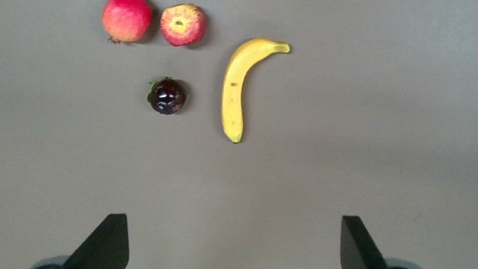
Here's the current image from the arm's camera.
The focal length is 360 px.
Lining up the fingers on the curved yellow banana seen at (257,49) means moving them 1.0 cm right and 10.3 cm up.
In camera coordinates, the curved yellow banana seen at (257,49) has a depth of 58.9 cm.
